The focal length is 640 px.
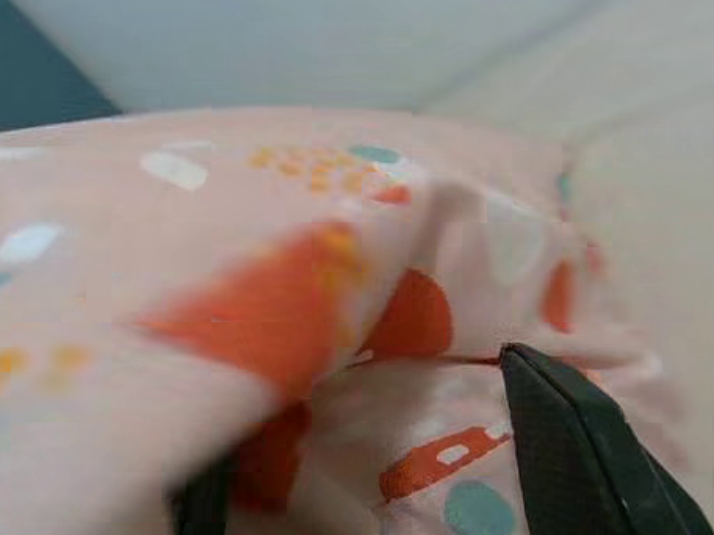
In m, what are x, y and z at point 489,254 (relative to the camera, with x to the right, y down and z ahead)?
(0.027, -0.003, 0.133)

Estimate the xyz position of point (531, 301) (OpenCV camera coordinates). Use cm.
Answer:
(3.7, 0.7, 13.9)

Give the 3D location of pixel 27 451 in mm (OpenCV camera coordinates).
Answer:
(-36, 20, 66)

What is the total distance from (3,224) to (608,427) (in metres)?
0.09

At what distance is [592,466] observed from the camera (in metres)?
0.08

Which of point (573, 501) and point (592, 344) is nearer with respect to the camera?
point (573, 501)

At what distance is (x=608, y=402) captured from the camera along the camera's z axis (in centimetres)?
8.9

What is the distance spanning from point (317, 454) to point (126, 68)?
76.0 centimetres

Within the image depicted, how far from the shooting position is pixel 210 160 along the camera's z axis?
4.46 inches

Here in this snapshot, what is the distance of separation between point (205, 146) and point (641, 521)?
0.301ft

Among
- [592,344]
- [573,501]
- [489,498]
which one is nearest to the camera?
[573,501]

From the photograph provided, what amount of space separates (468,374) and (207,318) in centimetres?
6.9

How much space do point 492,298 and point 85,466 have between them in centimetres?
8.8

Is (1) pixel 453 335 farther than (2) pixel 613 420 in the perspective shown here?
Yes

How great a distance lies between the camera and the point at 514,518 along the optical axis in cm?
10.4

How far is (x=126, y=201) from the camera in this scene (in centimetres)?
9.8

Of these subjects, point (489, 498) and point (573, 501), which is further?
point (489, 498)

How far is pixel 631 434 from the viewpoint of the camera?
83 millimetres

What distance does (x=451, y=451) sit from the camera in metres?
0.12

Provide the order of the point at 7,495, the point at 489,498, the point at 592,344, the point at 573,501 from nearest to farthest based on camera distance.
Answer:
the point at 7,495 < the point at 573,501 < the point at 489,498 < the point at 592,344

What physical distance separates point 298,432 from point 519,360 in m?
0.04

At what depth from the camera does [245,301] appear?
0.241 feet

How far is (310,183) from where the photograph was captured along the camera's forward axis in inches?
4.21
